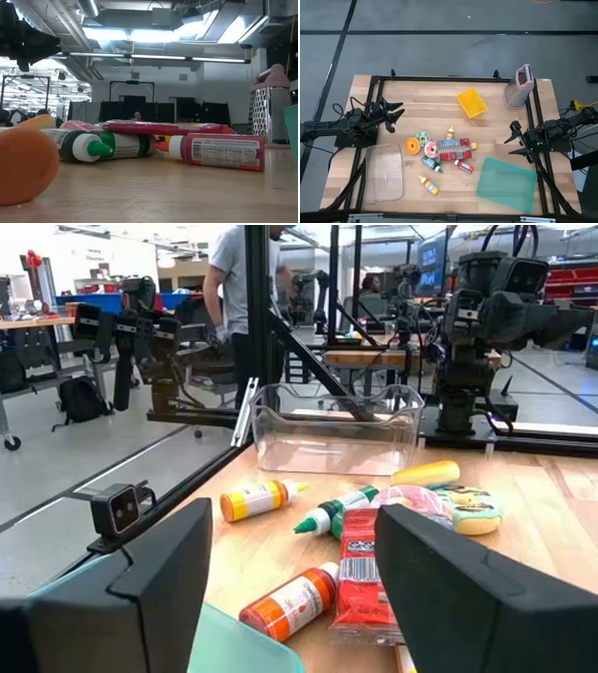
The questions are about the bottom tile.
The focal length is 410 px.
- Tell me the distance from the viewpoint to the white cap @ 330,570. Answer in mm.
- 349 millimetres
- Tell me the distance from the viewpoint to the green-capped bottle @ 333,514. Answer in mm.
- 449 millimetres
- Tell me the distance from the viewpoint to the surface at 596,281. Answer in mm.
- 5108 millimetres
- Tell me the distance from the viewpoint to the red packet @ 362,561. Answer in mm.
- 337 millimetres
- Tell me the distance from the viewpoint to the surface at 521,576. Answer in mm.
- 68 millimetres
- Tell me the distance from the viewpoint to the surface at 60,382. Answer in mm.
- 3662 millimetres
